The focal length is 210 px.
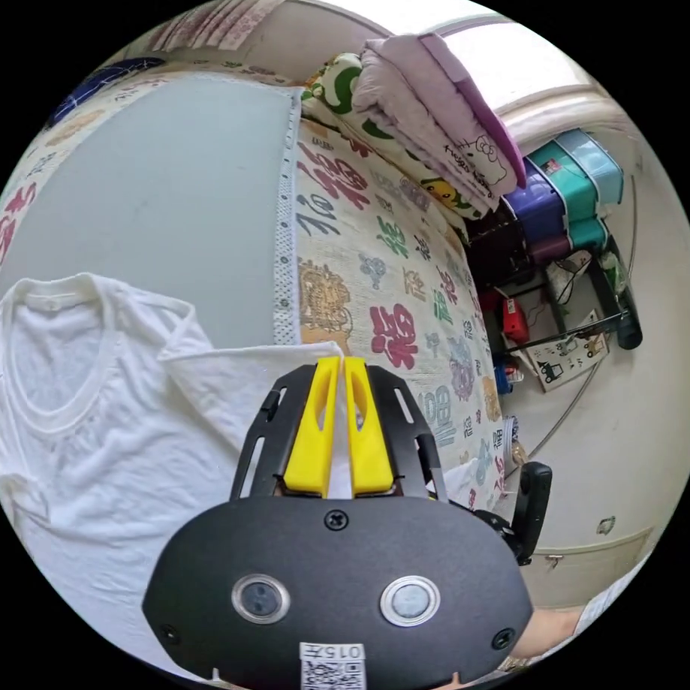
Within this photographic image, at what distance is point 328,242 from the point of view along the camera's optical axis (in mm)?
336

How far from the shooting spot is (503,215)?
0.89 m

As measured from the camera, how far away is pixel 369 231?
16.55 inches

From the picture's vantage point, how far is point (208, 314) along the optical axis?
0.20 m

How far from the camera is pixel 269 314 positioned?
24.4cm

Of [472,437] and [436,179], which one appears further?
[436,179]

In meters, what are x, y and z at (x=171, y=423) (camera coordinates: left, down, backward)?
(0.157, 0.069, -0.142)

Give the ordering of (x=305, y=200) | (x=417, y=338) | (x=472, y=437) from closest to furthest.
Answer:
(x=305, y=200) < (x=417, y=338) < (x=472, y=437)

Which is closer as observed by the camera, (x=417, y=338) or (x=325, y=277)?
(x=325, y=277)

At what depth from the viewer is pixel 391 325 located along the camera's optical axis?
1.289ft

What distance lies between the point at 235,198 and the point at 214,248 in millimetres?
99

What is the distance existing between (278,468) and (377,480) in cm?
3.3

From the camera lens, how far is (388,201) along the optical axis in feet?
1.74

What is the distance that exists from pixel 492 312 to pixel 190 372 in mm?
1781

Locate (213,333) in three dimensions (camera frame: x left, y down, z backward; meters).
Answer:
(0.137, -0.013, -0.194)

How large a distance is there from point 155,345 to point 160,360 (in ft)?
0.06

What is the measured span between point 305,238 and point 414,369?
0.32 metres

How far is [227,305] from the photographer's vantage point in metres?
0.21

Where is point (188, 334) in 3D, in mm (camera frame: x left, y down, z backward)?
(152, -12, -171)

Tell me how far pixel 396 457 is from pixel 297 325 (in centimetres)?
22.8

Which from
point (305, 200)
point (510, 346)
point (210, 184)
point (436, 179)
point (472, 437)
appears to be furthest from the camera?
point (510, 346)

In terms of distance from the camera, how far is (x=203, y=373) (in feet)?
0.55

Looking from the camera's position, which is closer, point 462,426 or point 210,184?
point 210,184
